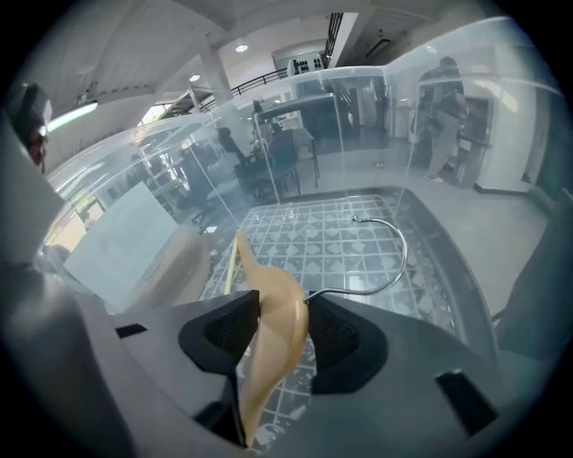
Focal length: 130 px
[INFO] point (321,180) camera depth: 33.4 centimetres.
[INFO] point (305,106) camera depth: 22.2 centimetres.
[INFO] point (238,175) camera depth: 36.6 centimetres.
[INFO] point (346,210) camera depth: 30.1 centimetres.
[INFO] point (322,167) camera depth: 31.0 centimetres.
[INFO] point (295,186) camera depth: 36.3 centimetres.
